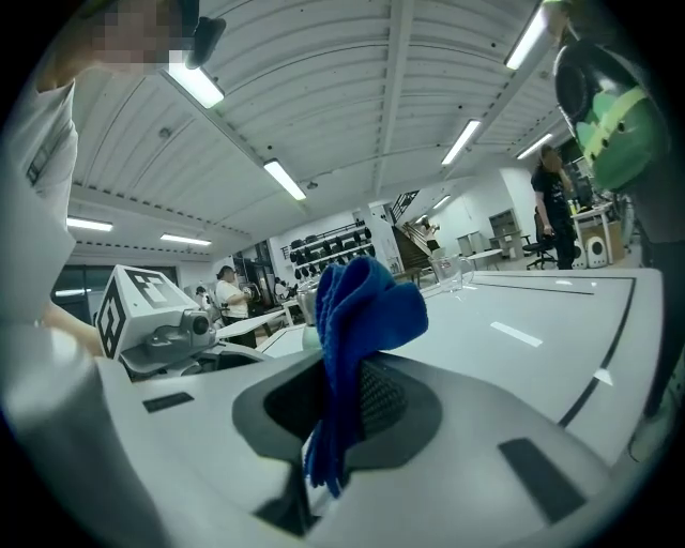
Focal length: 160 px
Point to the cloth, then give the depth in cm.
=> x=359, y=321, 7 cm
